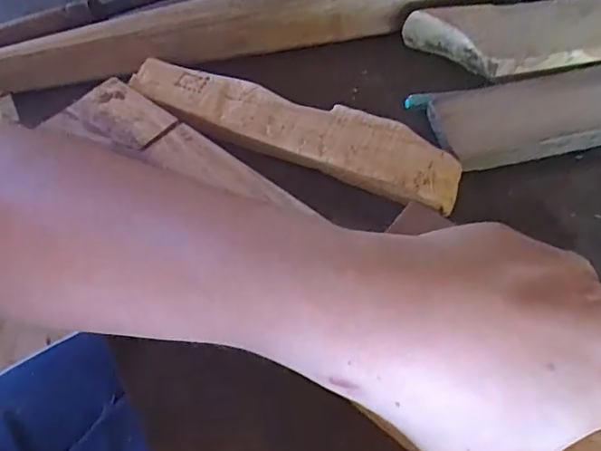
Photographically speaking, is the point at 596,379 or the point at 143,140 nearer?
the point at 596,379

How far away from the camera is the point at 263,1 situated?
1.111 ft

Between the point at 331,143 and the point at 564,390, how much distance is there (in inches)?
7.04

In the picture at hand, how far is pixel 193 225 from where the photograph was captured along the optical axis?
20.6 cm

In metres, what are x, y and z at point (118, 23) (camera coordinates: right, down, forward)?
(-0.114, -0.126, 0.334)

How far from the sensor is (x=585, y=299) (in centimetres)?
18.7

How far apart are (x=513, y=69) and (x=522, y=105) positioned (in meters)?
0.036

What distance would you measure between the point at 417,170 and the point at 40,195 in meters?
0.186

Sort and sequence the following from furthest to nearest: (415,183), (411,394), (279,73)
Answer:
(279,73) > (415,183) > (411,394)

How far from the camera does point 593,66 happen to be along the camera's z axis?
316 millimetres

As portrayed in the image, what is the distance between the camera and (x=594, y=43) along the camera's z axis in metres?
0.324

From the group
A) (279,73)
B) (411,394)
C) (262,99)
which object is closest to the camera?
(411,394)

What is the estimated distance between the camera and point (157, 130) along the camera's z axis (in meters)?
0.304

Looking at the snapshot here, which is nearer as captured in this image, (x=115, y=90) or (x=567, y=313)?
(x=567, y=313)

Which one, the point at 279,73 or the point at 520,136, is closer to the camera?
the point at 520,136

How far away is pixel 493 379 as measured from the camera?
16.7 centimetres

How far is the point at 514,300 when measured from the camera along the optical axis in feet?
0.582

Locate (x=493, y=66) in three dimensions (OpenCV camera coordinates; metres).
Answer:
(0.118, -0.097, 0.326)

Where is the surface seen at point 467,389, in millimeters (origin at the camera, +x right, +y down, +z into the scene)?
(52, 51, 166)

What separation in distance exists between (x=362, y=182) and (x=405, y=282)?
0.135 m

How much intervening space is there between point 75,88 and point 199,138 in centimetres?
10.2

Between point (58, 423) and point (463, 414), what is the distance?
334 millimetres

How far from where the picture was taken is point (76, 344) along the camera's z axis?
0.459 m
